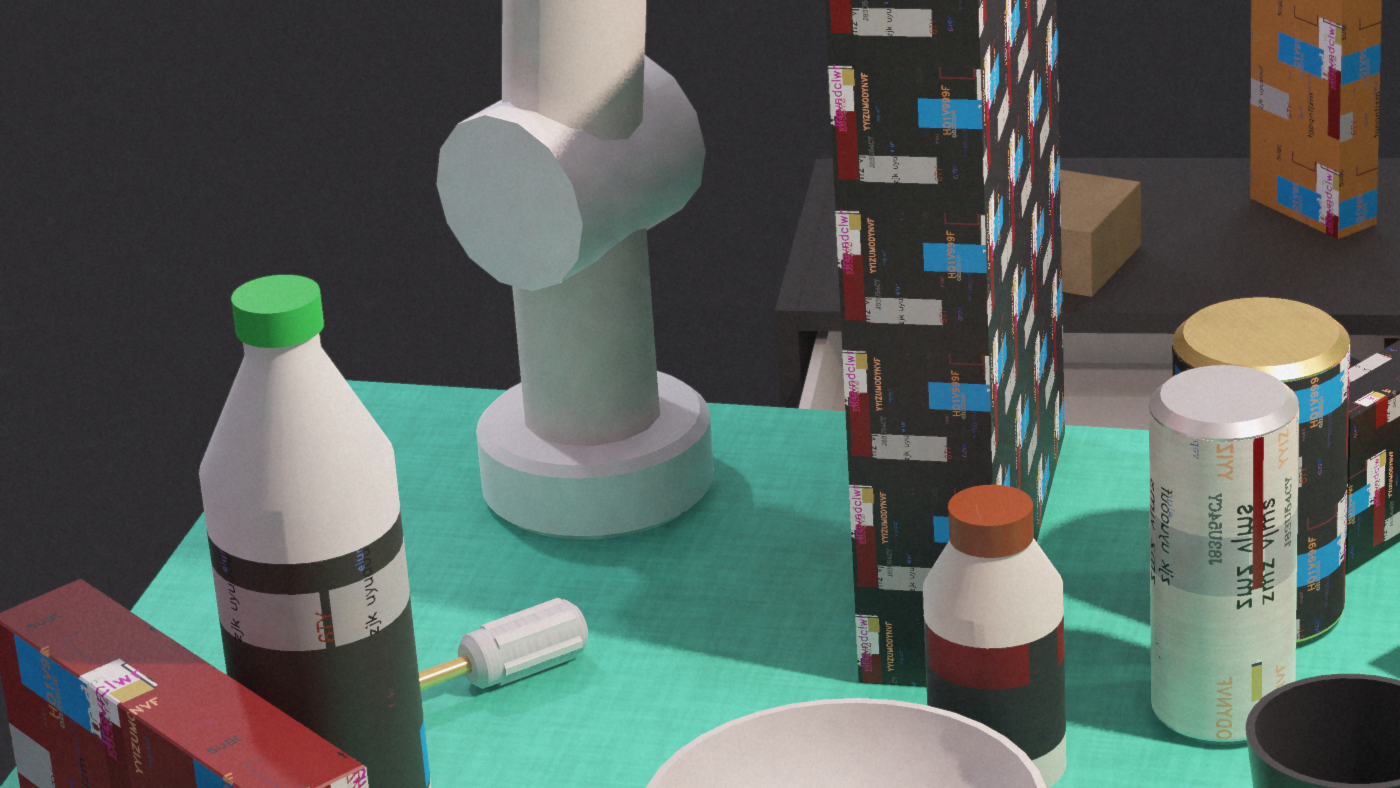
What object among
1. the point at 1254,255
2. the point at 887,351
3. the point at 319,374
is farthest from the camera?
the point at 1254,255

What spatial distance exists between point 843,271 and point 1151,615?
0.172 meters

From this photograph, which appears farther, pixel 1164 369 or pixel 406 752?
pixel 1164 369

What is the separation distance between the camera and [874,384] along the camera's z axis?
137.7cm

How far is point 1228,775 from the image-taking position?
1367 mm

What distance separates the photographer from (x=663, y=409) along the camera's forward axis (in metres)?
1.575

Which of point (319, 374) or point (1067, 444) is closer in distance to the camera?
point (319, 374)

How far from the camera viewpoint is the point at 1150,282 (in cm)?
267.9

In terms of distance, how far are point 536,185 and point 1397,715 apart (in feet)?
1.380

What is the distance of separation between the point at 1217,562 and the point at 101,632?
0.398m

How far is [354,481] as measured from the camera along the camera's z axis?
1285mm

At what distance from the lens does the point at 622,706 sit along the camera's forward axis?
1.434 metres

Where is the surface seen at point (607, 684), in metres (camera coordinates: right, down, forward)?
(-0.036, 0.112, 1.449)

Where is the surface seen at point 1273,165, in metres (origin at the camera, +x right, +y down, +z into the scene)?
(0.420, -0.168, 2.758)

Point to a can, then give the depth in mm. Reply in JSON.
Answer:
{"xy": [1221, 547], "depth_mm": 1342}

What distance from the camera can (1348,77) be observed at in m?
2.668

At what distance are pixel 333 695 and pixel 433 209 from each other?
2.773 meters

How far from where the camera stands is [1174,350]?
4.633ft
